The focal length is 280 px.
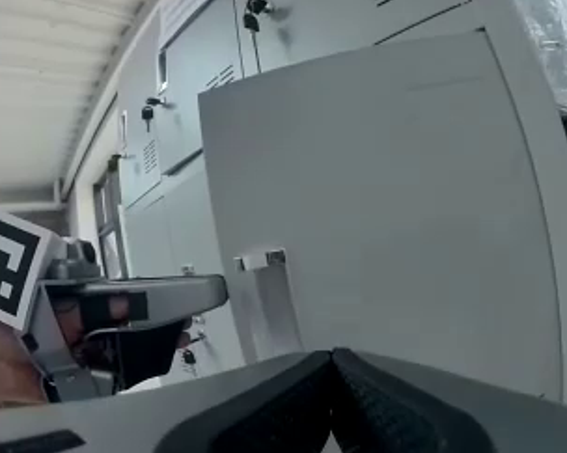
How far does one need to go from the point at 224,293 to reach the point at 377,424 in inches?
6.37

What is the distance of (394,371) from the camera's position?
7.9cm

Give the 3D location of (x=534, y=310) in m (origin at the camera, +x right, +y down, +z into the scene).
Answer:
(0.191, 0.069, 0.163)

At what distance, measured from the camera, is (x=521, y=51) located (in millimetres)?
151

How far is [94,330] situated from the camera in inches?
6.88

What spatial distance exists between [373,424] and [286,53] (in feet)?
1.213

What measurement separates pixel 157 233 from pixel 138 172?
173 millimetres

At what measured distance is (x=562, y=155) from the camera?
0.143 meters

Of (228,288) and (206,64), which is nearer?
(228,288)

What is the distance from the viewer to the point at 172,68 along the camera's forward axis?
0.503 meters

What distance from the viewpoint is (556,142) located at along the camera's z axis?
5.71 inches

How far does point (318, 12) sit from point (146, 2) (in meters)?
1.900

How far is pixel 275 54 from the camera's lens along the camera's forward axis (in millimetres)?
331

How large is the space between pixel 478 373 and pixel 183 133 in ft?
1.741

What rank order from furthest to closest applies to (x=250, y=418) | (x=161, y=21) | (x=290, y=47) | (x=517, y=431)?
(x=161, y=21), (x=290, y=47), (x=250, y=418), (x=517, y=431)

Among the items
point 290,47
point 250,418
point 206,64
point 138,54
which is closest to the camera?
point 250,418

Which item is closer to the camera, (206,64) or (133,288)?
(133,288)

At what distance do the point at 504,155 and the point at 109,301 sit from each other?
0.984 feet

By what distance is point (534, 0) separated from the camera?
0.169 metres

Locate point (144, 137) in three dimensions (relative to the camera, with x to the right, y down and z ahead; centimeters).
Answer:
(-32.7, -20.2, 62.1)

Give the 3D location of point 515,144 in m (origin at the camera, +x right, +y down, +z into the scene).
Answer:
(0.174, -0.062, 0.164)

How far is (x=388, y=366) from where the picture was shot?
84 millimetres

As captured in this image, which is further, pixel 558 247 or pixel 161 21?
pixel 161 21
